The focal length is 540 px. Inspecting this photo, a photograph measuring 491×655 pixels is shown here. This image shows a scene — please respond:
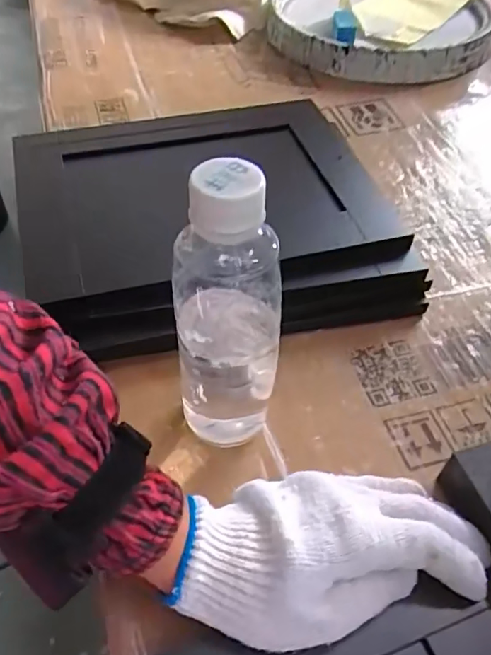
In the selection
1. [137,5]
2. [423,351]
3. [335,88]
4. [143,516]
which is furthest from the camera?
[137,5]

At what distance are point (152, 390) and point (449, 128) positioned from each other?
1.389ft

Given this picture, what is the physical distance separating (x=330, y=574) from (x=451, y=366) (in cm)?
20.1

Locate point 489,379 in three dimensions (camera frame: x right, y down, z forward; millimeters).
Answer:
(175, 37, 391)

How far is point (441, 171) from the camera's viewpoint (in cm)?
53.2

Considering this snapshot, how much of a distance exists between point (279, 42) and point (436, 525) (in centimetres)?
60.6

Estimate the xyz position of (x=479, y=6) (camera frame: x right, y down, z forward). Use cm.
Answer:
(29.7, -40.8, 70.8)

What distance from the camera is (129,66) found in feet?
2.156

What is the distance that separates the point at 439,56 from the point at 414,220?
0.250 metres

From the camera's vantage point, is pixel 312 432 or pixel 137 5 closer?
pixel 312 432

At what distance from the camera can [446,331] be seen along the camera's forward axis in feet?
1.373

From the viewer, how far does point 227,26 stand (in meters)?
0.704

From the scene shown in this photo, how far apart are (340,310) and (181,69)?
425mm

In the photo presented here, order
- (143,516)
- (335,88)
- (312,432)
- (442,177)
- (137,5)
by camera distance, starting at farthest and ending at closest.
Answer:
(137,5) > (335,88) > (442,177) > (312,432) > (143,516)

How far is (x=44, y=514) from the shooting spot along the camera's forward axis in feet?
0.795

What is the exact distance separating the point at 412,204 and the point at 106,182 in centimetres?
28.1

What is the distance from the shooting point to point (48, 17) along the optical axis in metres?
0.758

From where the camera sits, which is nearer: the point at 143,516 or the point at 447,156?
the point at 143,516

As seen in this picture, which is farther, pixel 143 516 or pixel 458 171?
pixel 458 171

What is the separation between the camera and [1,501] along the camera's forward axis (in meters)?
0.226

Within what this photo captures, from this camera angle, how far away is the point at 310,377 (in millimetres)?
384

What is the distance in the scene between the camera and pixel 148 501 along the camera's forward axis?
253 mm

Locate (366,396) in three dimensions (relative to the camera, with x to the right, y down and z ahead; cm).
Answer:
(8.4, 4.8, 37.8)
